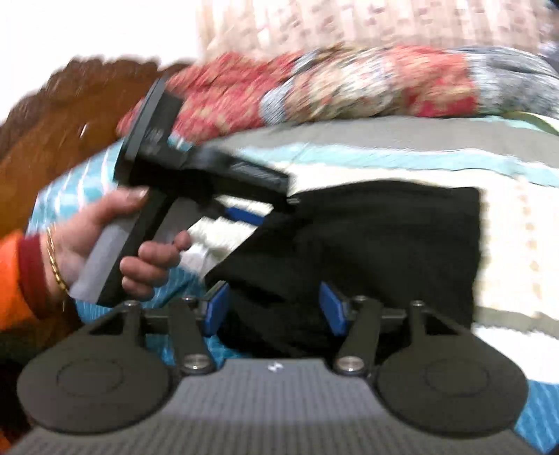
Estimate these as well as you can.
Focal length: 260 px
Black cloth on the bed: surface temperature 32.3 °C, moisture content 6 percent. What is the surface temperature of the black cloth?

The surface temperature of the black cloth is 32.3 °C.

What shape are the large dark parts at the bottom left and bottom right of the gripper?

They are rounded, almost like discs.

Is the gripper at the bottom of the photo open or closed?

It is open.

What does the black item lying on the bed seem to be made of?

It seems to be made of soft fabric.

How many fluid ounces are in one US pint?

16 fluid ounces

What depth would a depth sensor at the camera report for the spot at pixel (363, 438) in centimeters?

~3.3 centimetres.

